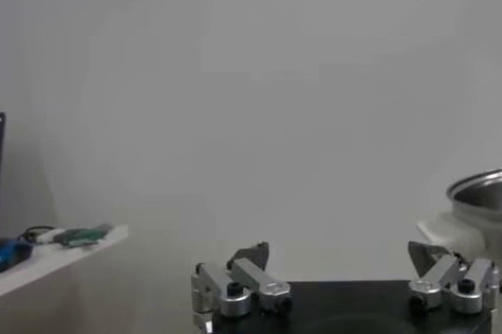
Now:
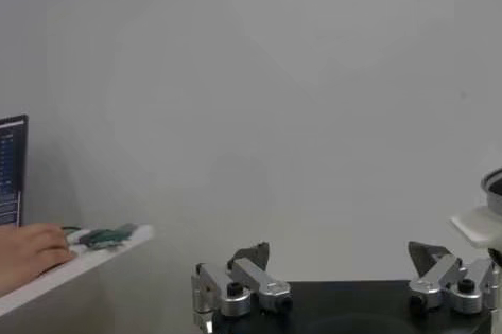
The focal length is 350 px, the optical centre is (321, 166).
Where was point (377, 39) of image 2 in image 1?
[357, 51]
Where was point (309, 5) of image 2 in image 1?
[293, 16]
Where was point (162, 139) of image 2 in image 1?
[144, 141]
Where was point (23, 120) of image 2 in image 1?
[1, 118]
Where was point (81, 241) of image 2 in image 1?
[55, 239]
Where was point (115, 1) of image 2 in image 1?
[100, 3]
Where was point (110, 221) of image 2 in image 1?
[88, 221]
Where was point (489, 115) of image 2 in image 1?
[462, 126]
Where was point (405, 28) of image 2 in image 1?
[385, 41]
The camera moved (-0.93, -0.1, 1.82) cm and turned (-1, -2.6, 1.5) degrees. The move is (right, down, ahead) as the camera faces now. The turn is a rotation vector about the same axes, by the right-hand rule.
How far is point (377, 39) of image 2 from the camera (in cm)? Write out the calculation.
Same point in image 1: (357, 51)
Lens distortion: small
Corrected for the turn = (357, 51) rotated by (1, 2.6, -1.5) degrees = (370, 42)
Shift in x = 370 - 377 = -7 px, too small to triangulate
Depth by eye ≈ 61.1 cm
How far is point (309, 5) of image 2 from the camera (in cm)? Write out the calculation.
Same point in image 1: (293, 16)
Lens distortion: small
Corrected for the turn = (293, 16) rotated by (1, 2.6, -1.5) degrees = (305, 10)
Shift in y = 10 - 5 = 5 px, too small to triangulate
Depth by eye ≈ 61.6 cm
